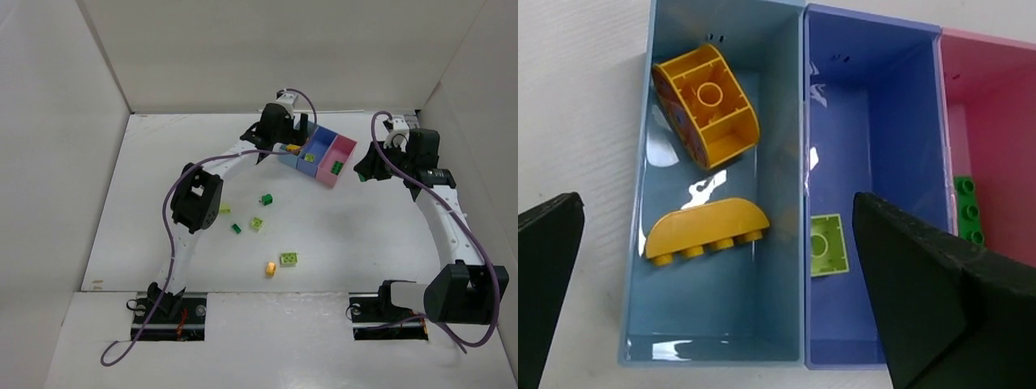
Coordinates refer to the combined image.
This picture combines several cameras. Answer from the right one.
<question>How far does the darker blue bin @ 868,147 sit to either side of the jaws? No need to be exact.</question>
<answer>94 mm right, more or less.</answer>
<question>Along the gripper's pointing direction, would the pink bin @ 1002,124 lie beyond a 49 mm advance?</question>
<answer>yes</answer>
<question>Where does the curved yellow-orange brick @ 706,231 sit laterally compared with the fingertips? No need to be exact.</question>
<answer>I'd say 6 mm left.</answer>
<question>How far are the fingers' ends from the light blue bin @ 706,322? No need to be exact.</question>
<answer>I'd put it at 120 mm.</answer>
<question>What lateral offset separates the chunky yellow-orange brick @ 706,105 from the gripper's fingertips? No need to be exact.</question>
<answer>That's 6 mm left.</answer>
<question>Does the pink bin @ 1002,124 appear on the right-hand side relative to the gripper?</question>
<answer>yes</answer>
